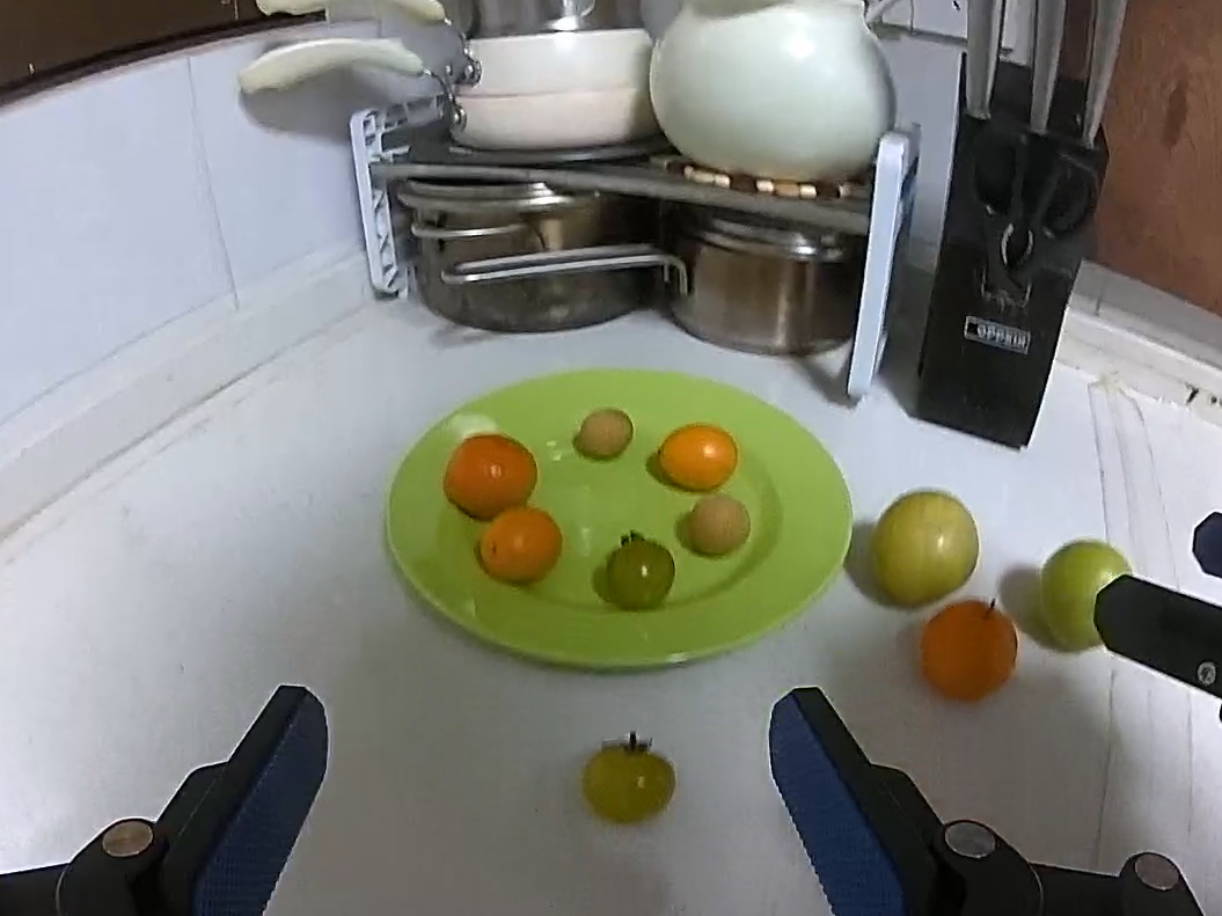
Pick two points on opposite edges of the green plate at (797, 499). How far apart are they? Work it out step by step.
True span ≈ 21.5 cm
Opposite edges: (387, 519), (850, 519)
Span in the image = 850 - 387 = 463 px
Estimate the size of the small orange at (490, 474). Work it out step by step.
True span ≈ 4.1 cm
Opposite edges: (470, 516), (509, 438)
Span in the image = √((509 - 470)² + (516 - 438)²) = 87 px
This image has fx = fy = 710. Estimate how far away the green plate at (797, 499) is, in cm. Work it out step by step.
Depth = focal length × true span / span in the image = 710 × 21.5 / 463 = 33.0 cm
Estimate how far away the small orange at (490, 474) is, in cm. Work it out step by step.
Depth = focal length × true span / span in the image = 710 × 4.1 / 87 = 33.5 cm
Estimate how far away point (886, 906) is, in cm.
6.5
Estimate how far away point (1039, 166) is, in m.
0.269
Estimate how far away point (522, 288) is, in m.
0.488
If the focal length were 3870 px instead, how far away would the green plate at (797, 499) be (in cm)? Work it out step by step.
Depth = focal length × true span / span in the image = 3870 × 21.5 / 463 = 179.7 cm
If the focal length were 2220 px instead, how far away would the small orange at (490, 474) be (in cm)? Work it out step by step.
Depth = focal length × true span / span in the image = 2220 × 4.1 / 87 = 104.6 cm
